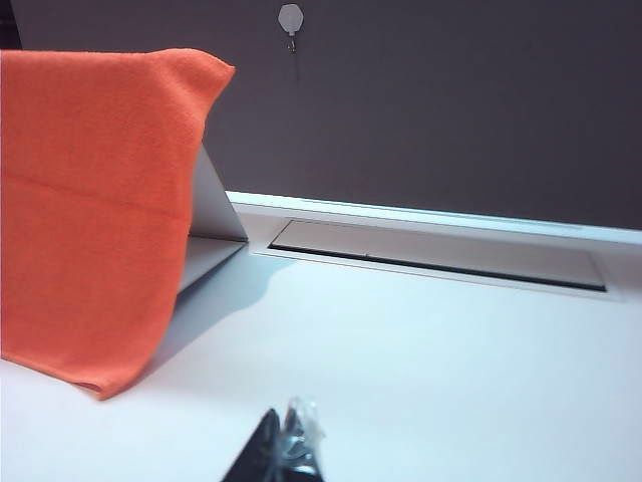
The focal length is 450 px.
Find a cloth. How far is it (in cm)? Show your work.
Location: (90, 201)
Edges: (121, 53), (121, 391)
Apparent size = 391 - 53 = 338 px
Physical size: about 25.0 cm
Depth = focal length * physical size / apparent size = 450 * 25.0 / 338 = 33.3 cm
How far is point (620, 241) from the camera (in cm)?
57.1
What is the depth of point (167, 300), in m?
0.358
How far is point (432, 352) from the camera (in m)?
0.376
